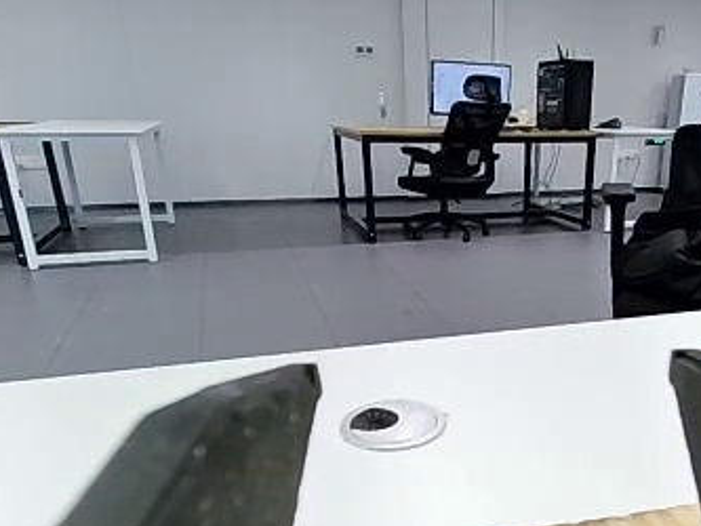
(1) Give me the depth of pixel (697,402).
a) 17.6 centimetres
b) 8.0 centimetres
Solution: b)
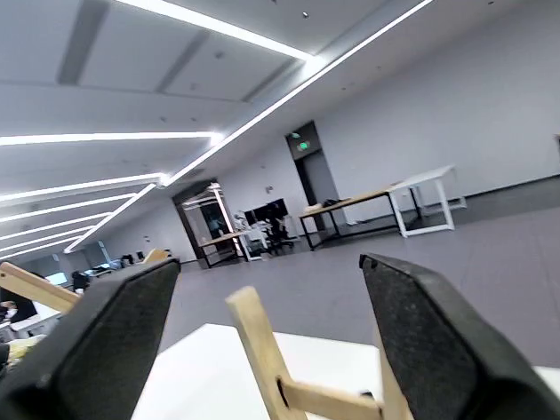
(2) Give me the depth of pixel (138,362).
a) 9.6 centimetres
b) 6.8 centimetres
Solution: b)
